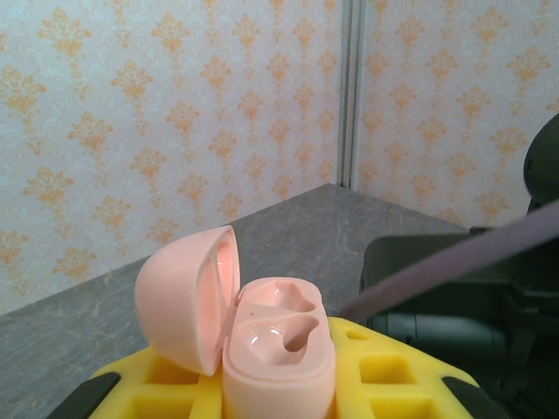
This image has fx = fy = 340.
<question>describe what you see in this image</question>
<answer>A yellow gripper is in front of an open pink earbud-style case with empty slots, with a grey surface, patterned walls and dark equipment on the right behind it.</answer>
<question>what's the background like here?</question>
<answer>A grey tabletop in a corner, with pale walls covered in an orange floral pattern.</answer>
<question>What's the z-distance of the spot at pixel (203,228) from the camera, in cm? Answer in JSON.</question>
<answer>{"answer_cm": 64.8}</answer>
<question>Measure the straight-line distance from the spot at pixel (422,325) to the pink charging case located at (278,336). Measure in cm. Answer in JSON.</question>
<answer>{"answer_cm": 8.8}</answer>
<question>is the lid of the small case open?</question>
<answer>Yes, the lid is flipped open.</answer>
<question>Depth to the pink charging case located at (278,336), please. Measure in cm. Answer in JSON.</question>
<answer>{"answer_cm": 7.0}</answer>
